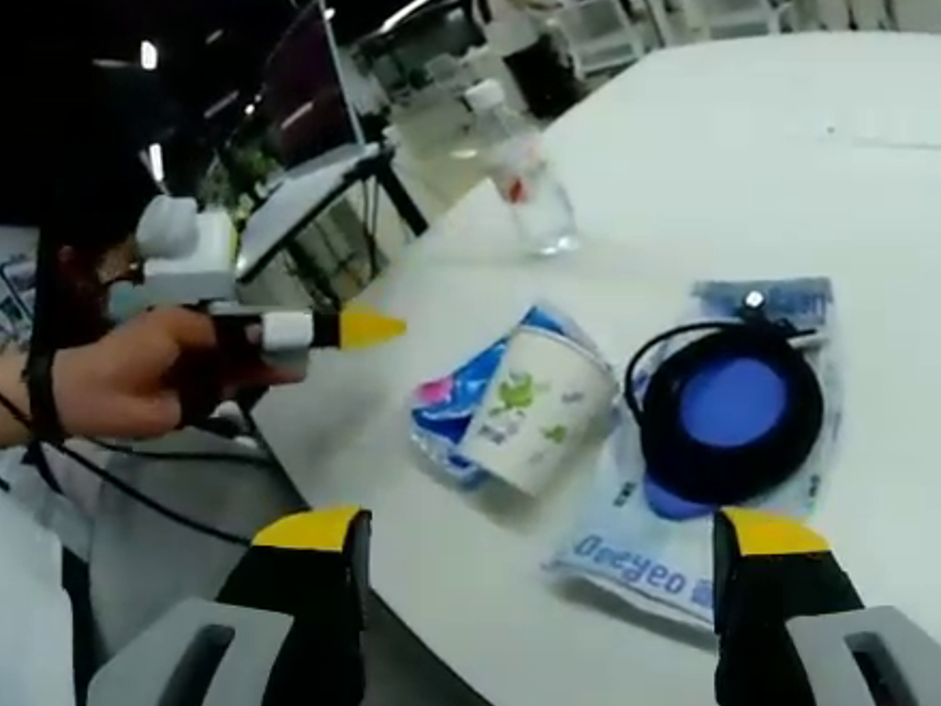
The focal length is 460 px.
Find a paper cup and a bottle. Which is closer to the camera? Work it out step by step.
Paper cup: at (548, 392), depth ≈ 23.9 cm
Bottle: at (525, 182), depth ≈ 40.1 cm
Depths: 23.9 < 40.1
Closer to the camera: paper cup
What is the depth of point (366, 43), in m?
4.167
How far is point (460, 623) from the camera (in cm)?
20.4
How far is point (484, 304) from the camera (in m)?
0.435
